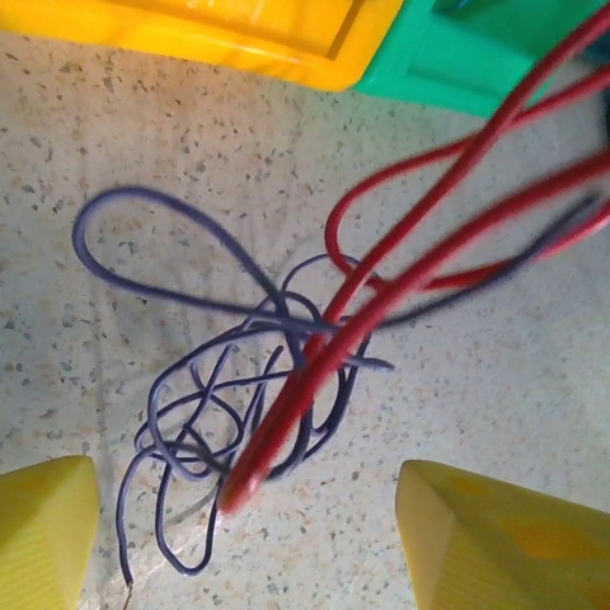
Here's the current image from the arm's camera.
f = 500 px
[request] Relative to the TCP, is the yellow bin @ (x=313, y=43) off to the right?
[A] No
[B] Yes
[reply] B
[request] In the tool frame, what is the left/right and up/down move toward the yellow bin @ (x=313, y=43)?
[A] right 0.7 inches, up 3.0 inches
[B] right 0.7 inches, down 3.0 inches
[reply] A
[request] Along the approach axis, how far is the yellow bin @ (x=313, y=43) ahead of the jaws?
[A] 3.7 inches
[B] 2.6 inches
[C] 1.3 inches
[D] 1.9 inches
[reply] A
